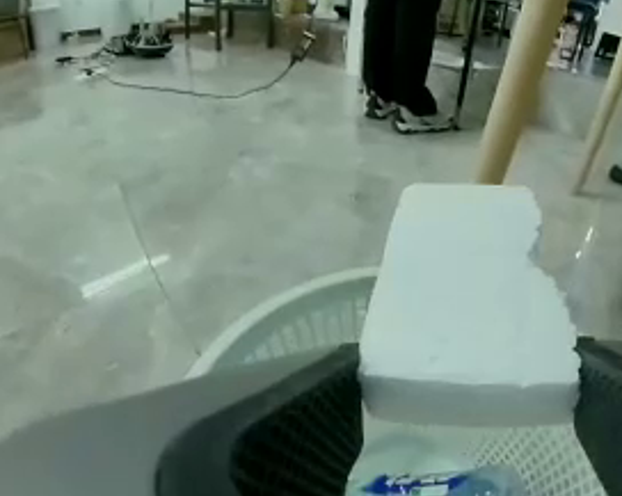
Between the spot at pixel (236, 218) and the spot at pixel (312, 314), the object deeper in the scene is the spot at pixel (236, 218).
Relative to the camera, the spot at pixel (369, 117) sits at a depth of 51 in.
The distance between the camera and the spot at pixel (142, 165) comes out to 39 in.
